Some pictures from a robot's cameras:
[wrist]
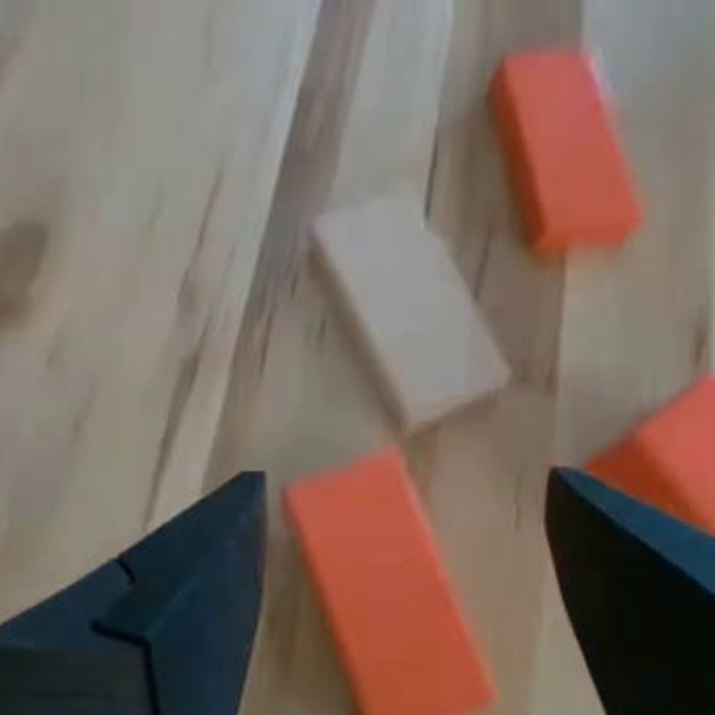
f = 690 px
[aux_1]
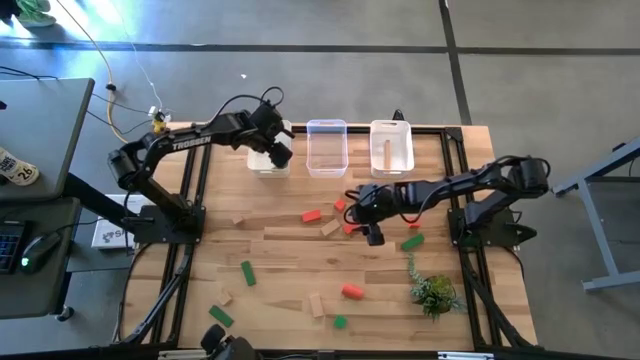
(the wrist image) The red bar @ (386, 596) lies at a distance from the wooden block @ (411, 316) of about 2.7 inches.
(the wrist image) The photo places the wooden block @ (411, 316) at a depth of 7.0 inches.
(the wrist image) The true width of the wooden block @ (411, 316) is 1.3 inches.
